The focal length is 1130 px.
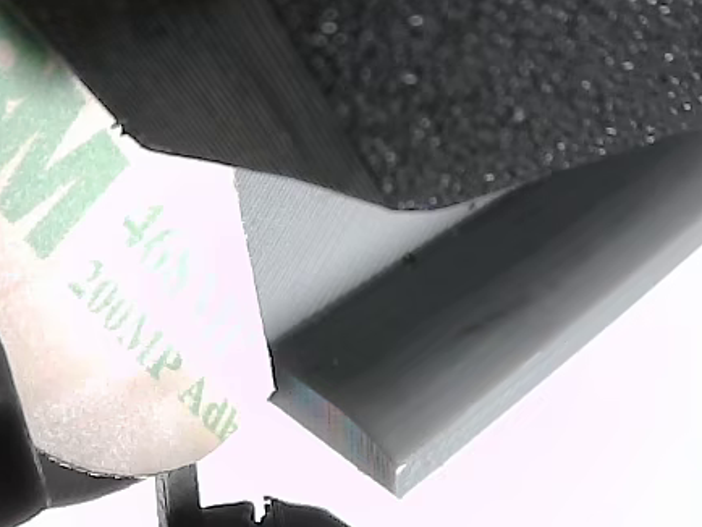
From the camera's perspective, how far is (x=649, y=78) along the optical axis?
0.07 m

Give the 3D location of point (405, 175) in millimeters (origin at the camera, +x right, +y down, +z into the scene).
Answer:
(3, -6, 71)

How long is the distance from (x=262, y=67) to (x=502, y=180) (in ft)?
0.07

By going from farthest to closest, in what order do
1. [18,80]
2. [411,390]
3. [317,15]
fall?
[411,390], [18,80], [317,15]

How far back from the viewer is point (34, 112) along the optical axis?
86 millimetres

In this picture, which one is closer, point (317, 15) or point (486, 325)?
point (317, 15)

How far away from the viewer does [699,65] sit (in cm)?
6.7

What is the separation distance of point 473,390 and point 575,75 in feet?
0.21

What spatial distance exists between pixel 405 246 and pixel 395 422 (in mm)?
26

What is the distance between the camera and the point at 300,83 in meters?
0.06

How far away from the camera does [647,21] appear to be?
0.205ft

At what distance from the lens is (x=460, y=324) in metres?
0.13

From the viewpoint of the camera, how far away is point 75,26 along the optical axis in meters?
0.07

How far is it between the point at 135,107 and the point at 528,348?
0.230ft

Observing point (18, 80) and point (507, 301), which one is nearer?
point (18, 80)

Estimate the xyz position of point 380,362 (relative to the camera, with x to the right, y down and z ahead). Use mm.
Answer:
(3, 11, 126)

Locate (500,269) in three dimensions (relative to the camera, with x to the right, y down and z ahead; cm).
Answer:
(1.9, 0.1, 13.9)

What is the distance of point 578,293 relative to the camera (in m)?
0.14

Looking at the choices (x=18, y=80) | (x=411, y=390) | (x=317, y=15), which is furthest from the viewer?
(x=411, y=390)

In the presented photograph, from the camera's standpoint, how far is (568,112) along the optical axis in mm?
69

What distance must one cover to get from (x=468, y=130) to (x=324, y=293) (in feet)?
0.21

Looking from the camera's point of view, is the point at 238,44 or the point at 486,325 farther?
the point at 486,325
